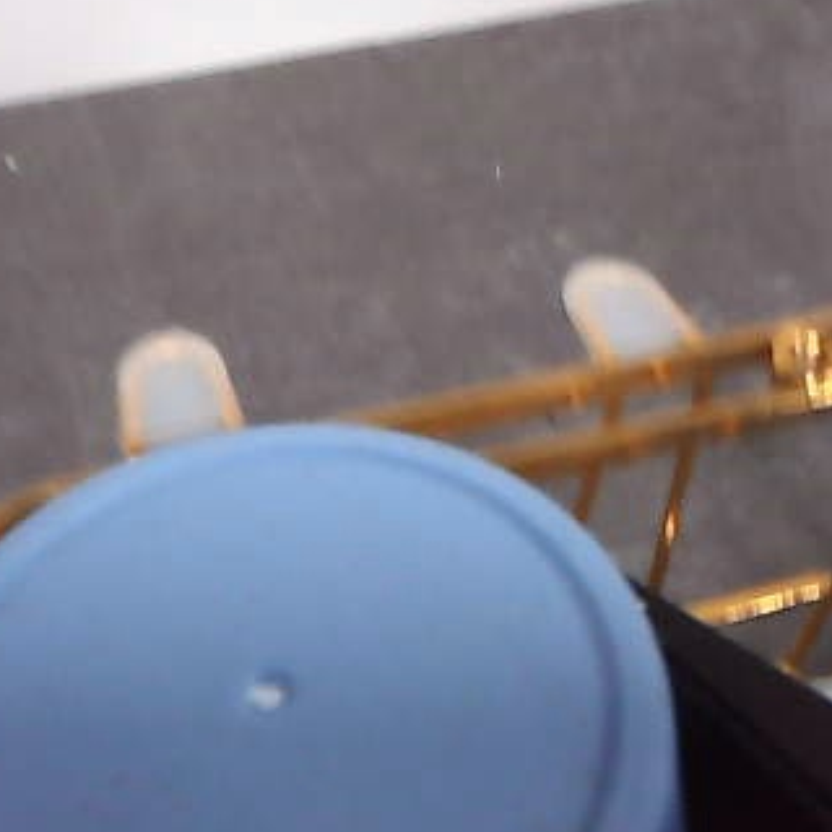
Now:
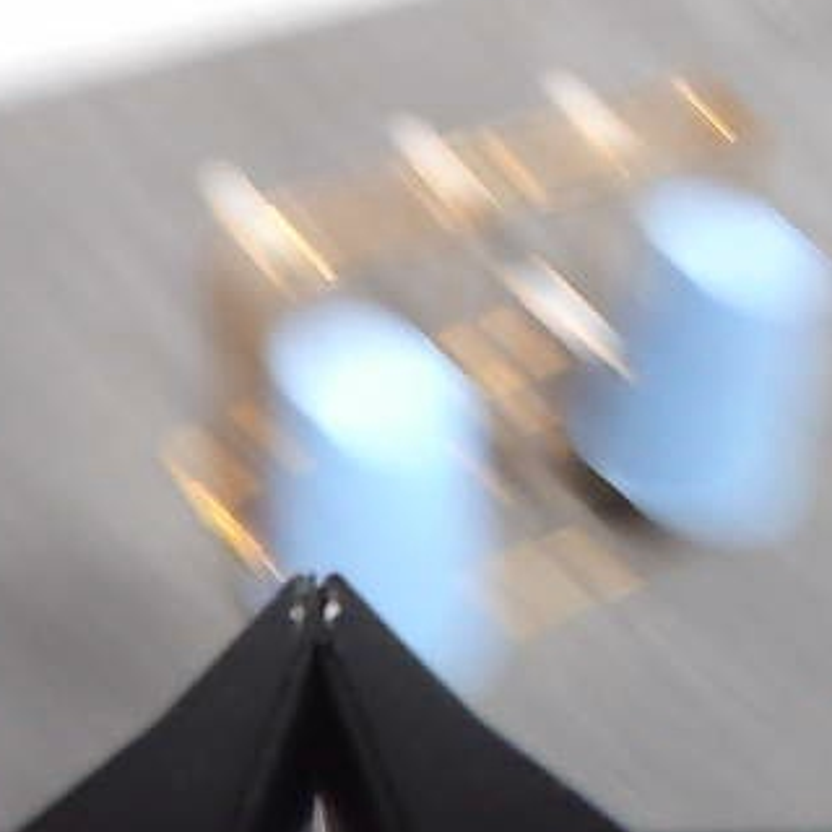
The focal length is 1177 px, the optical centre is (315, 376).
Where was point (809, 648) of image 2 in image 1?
out of view
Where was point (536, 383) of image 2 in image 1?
hidden
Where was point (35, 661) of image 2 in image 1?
out of view
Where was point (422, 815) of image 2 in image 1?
on the gripper
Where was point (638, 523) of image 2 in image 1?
out of view
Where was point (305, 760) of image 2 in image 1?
on the gripper
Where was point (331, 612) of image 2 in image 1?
on the gripper
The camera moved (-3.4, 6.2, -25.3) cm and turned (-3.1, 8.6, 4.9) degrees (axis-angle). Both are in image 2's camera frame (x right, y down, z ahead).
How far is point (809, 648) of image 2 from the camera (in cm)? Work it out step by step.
Same point in image 1: out of view, so can't triangulate
Estimated depth ≈ 49.3 cm
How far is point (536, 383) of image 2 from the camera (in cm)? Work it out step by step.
Same point in image 1: hidden, so can't triangulate
Estimated depth ≈ 59.9 cm
